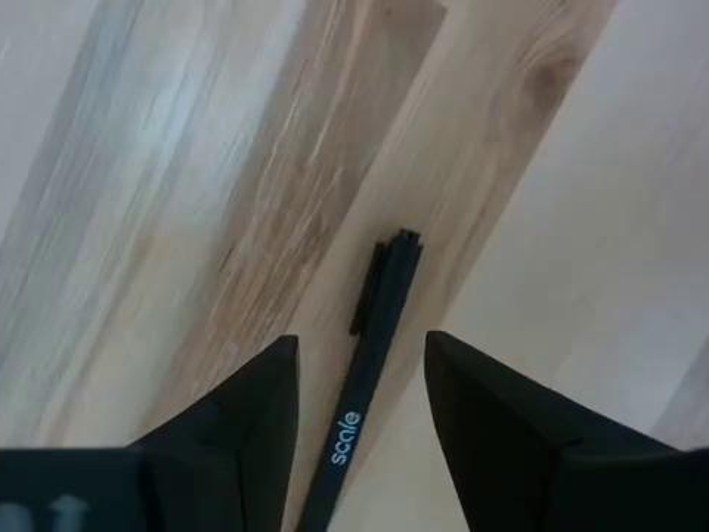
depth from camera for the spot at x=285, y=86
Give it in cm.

14.0 centimetres

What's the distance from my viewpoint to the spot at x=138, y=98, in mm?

134 millimetres

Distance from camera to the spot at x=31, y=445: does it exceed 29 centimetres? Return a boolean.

false

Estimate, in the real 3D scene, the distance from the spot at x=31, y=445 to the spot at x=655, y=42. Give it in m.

0.235 metres

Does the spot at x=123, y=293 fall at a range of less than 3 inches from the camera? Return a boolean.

false

